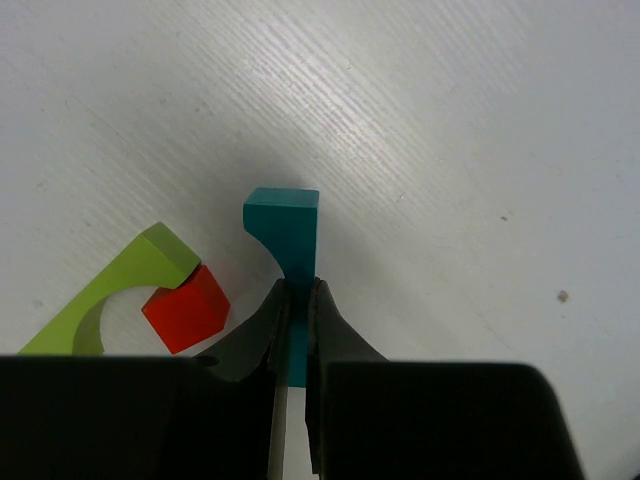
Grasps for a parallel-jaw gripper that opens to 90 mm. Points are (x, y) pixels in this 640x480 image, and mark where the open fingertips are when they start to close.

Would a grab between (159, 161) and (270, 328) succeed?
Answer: No

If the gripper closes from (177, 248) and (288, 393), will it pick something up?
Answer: No

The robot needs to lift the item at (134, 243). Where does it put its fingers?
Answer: [[79, 258], [192, 356]]

